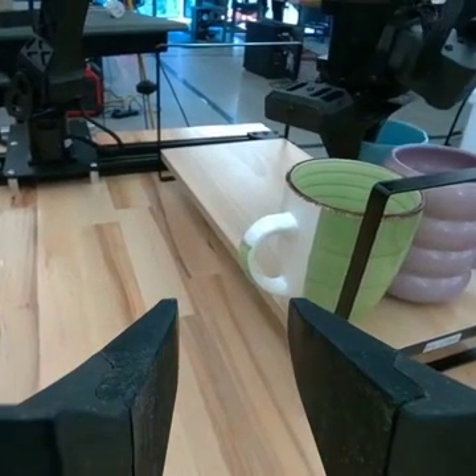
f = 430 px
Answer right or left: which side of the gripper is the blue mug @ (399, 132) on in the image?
Right.
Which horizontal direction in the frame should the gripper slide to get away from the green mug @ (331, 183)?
Left.
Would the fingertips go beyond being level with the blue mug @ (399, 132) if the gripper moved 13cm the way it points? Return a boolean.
False
